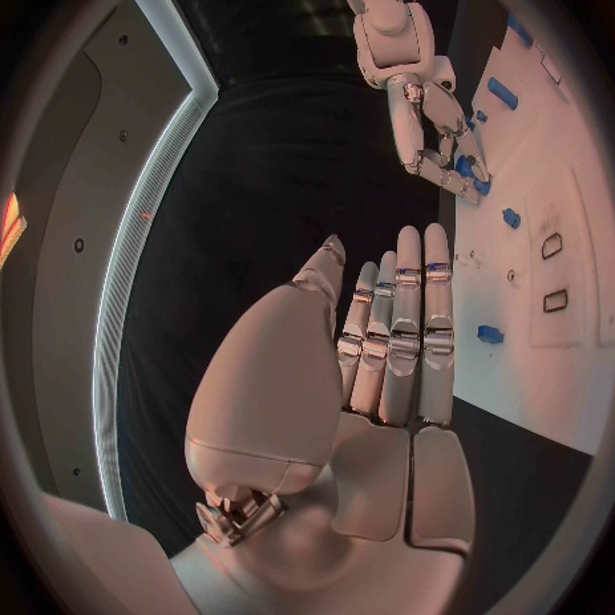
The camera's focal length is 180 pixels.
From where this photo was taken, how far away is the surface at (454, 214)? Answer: 241 mm.
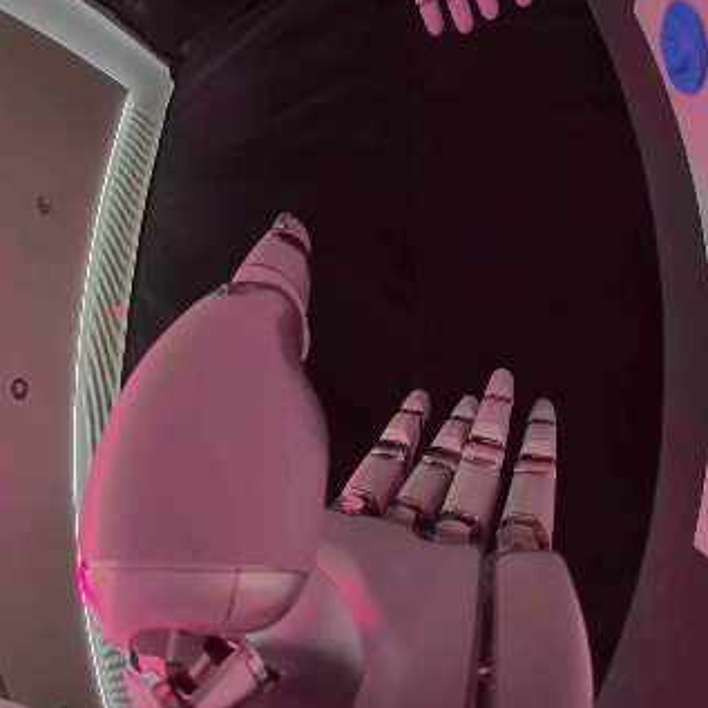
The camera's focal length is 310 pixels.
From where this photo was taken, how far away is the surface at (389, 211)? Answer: 614 mm.
